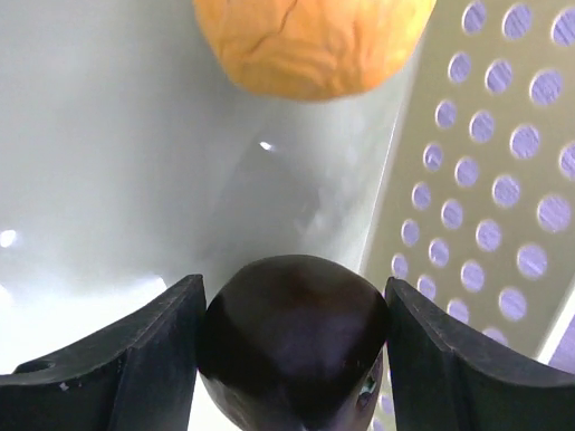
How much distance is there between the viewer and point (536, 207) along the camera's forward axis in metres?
0.117

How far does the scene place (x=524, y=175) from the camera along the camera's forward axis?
0.391 ft

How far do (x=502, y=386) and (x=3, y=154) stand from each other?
5.04 inches

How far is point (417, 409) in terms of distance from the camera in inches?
4.03

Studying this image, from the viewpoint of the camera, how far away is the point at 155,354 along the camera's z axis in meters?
0.098

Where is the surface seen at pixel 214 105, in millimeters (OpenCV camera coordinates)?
(-22, -33, 135)

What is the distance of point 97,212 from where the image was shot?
0.135m

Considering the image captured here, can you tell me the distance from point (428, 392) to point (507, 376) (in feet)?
0.108

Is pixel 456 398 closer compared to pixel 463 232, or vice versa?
pixel 456 398

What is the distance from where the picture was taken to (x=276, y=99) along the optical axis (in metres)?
0.142

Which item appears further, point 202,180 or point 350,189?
point 350,189

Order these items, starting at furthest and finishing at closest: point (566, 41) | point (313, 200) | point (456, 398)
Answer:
point (313, 200) > point (566, 41) > point (456, 398)

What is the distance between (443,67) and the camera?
5.61 inches

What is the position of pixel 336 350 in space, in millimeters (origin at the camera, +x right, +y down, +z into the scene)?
(13, 35, 113)

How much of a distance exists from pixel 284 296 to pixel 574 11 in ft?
0.335

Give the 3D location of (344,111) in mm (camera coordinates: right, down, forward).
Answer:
(20, -36, 155)

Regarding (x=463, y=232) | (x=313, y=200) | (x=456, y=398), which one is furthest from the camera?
(x=313, y=200)

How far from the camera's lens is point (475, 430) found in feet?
0.228

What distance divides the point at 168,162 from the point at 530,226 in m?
0.107

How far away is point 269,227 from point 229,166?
30mm

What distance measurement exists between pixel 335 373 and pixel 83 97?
0.326ft

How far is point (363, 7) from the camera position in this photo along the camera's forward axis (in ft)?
0.282

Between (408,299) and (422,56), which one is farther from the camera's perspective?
(422,56)
